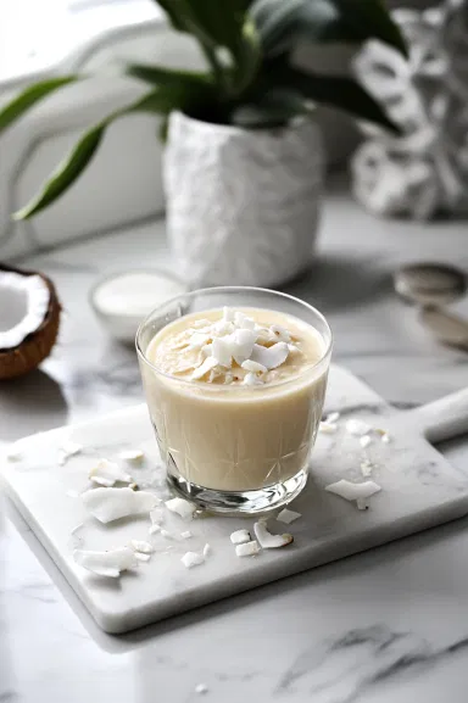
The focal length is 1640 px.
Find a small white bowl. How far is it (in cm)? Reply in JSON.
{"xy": [132, 299], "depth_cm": 98.1}
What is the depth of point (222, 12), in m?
0.957
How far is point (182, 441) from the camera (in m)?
0.808
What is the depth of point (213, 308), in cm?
86.5
